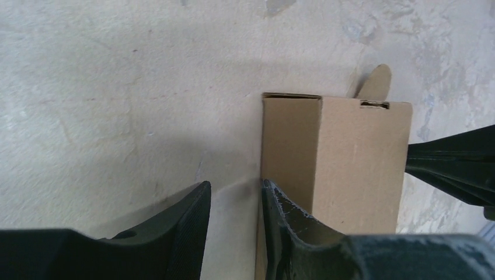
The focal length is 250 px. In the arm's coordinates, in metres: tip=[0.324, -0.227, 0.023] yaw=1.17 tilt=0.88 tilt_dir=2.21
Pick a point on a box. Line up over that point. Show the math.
Box: at (334, 146)
Going straight down, the gripper lands at: (227, 177)
Offset right in the picture ≈ 0.035 m
Offset up in the picture ≈ 0.025 m
Picture right, in the arm's axes = (cos(yaw), sin(yaw)) = (cos(1.17), sin(1.17)) = (0.390, 0.921)
Picture up, in the arm's axes = (-sin(yaw), cos(yaw)) = (-0.921, 0.390)
Move = offset right × picture right + offset up × picture up = 0.035 × (0.390, 0.921) + 0.025 × (-0.921, 0.390) = (-0.009, 0.042) m
Goal = tip + move = (0.324, -0.227) + (-0.009, 0.042) = (0.315, -0.185) m
Distance to move = √((-0.009)² + 0.042²) = 0.043 m
Lined up to begin with (within 0.02 m)? 0.043 ≥ 0.02, so no
